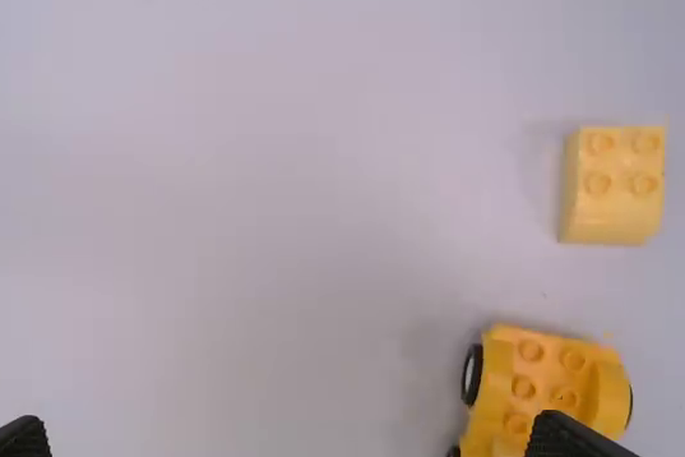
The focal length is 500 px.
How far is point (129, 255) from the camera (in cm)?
25.8
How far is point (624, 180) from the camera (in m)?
0.190
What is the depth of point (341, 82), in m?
0.232
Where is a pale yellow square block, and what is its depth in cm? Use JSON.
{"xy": [615, 164], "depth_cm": 19.2}
